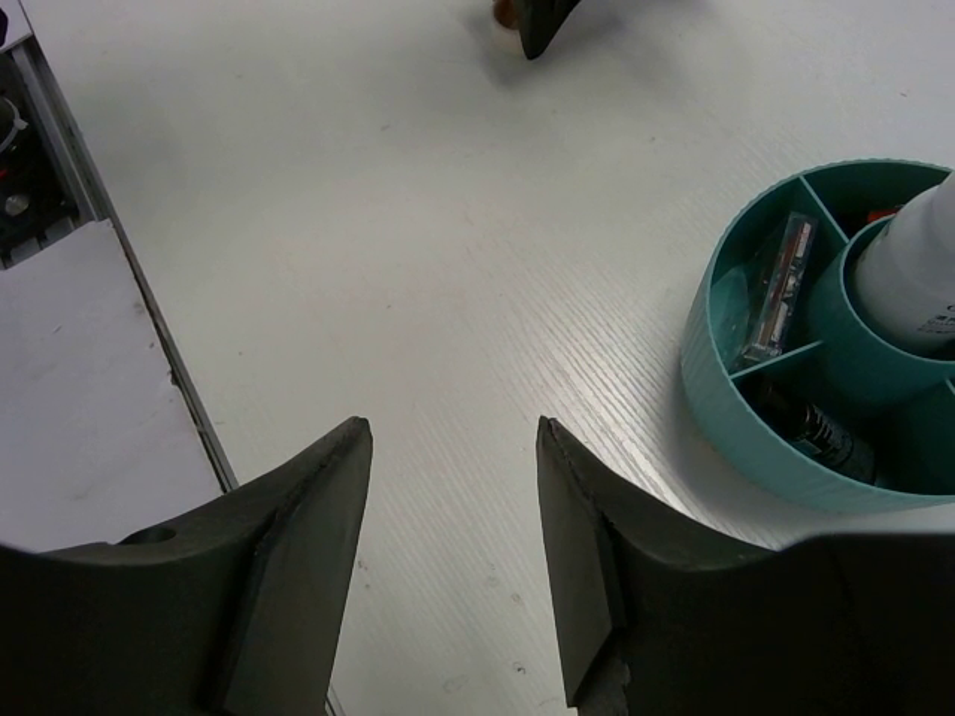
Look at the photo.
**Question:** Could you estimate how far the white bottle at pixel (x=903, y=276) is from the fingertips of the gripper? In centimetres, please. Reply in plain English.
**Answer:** The distance from the fingertips to the white bottle at pixel (x=903, y=276) is 16.0 centimetres.

